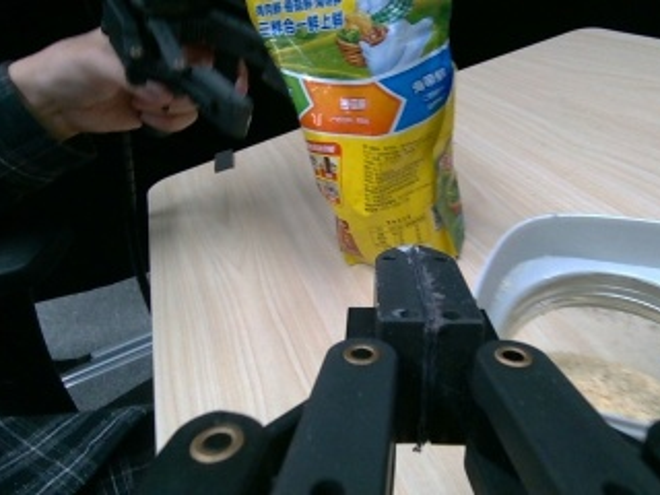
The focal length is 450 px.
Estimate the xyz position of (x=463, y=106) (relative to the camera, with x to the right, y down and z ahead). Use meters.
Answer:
(0.144, -0.152, 0.472)

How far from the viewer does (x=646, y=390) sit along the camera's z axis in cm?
19.1

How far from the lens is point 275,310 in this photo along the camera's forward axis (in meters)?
0.299

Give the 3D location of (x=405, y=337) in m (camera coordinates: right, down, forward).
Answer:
(0.013, 0.016, 0.078)

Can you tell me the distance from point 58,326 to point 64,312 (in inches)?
2.73

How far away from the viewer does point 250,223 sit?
393 mm

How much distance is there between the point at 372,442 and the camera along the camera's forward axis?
53mm

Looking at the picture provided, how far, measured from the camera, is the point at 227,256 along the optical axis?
14.26 inches

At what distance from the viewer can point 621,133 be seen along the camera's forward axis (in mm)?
357

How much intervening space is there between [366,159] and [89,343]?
134.8 cm

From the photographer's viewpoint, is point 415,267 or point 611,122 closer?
point 415,267

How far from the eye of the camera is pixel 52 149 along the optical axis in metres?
0.346

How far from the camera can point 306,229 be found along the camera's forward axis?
0.363 m

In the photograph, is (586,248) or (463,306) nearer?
(463,306)

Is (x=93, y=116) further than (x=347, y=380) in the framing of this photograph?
Yes

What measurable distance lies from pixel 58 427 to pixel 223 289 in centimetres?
15.4

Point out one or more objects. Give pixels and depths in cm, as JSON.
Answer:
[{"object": "bag", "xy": [384, 122], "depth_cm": 22.4}]

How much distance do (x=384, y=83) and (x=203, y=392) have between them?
0.195 m
